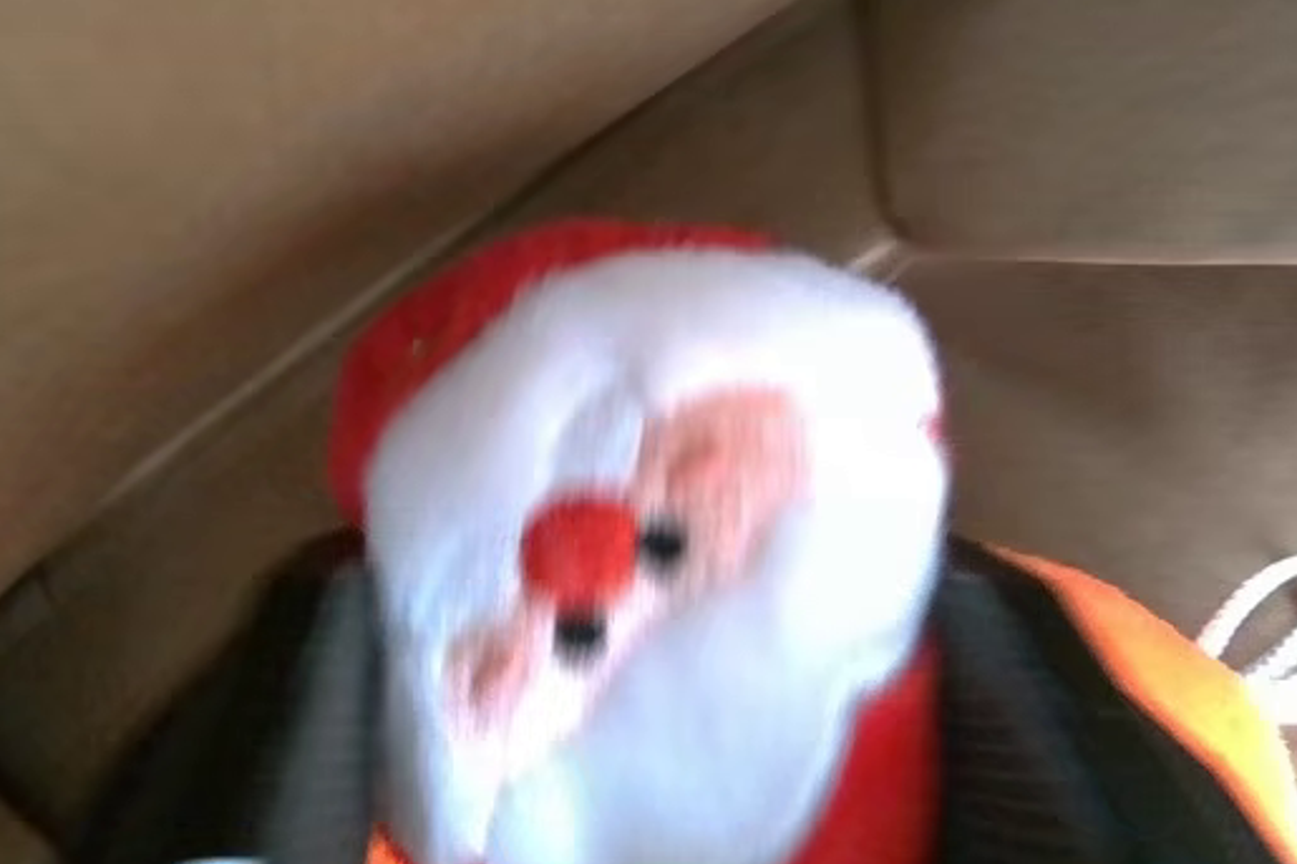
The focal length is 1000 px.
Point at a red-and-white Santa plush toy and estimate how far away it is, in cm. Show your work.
Pixel: (643, 464)
Edges: (388, 674), (922, 630)
Size in the image = √((922 - 388)² + (674 - 630)²) = 536 px
Physical size ≈ 4.4 cm
Depth = focal length × physical size / size in the image = 1000 × 4.4 / 536 = 8.2 cm
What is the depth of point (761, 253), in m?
0.092
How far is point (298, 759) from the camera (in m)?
0.069
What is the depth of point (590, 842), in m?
0.079
